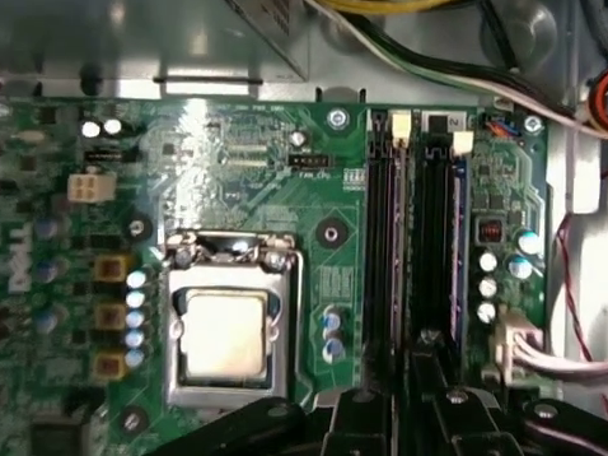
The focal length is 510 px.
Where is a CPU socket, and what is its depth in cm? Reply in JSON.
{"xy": [230, 330], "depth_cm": 18.7}
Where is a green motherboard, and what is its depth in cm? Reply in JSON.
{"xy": [108, 209], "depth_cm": 19.5}
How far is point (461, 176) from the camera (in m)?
0.171
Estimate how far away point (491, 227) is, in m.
0.183
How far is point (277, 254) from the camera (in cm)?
18.9
